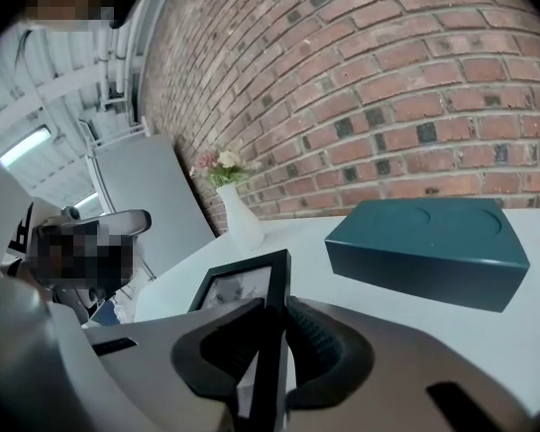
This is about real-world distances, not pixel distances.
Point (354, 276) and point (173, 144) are 141.5 cm apart.
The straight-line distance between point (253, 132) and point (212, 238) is 83.8 cm.
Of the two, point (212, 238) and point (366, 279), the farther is point (212, 238).
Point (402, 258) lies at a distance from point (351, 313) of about 11.2 cm.
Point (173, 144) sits 105.1 cm from the camera.
